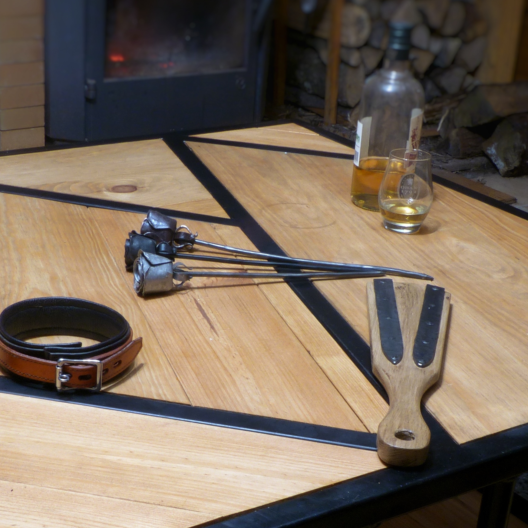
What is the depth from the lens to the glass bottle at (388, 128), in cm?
153.5
